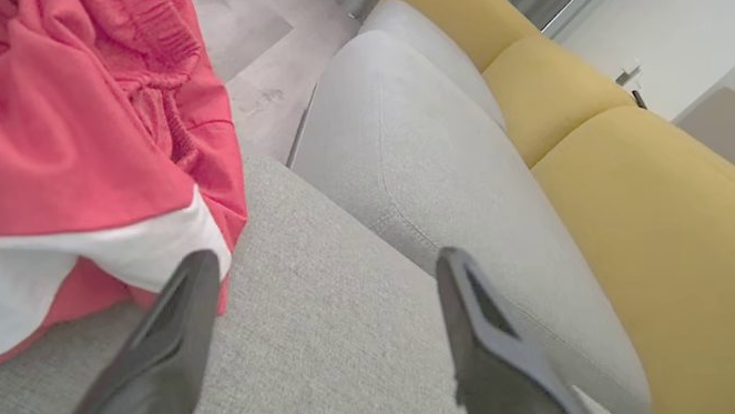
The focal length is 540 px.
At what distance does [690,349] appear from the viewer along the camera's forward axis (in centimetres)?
88.5

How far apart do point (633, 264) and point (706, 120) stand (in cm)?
94.0

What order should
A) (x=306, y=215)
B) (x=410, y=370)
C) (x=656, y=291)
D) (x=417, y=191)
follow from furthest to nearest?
(x=656, y=291)
(x=417, y=191)
(x=306, y=215)
(x=410, y=370)

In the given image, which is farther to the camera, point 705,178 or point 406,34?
point 406,34

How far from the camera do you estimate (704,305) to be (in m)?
0.920

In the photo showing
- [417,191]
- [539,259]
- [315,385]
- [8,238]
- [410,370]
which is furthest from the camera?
[539,259]

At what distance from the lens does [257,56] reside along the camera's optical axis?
1.748 m

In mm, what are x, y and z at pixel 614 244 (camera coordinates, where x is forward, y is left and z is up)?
(1198, -528, -82)

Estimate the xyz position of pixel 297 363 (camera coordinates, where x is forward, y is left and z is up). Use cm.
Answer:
(25.2, 3.3, -7.4)

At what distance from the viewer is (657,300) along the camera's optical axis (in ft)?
3.284

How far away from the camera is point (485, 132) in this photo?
4.016 ft

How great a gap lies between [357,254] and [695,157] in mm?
1145

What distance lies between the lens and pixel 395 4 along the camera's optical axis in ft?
8.606

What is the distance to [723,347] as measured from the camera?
0.843 meters

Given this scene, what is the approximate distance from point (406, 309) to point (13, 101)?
0.273m

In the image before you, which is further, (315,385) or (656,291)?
(656,291)

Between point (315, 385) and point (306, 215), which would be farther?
point (306, 215)

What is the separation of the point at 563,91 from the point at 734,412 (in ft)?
4.403

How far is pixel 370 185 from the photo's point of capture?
27.16 inches

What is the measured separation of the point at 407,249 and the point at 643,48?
219.5 centimetres

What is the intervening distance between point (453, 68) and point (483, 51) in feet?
2.841

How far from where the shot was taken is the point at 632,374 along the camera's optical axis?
0.797 metres

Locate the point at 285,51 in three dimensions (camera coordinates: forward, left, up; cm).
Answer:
(199.5, 30.3, 57.2)
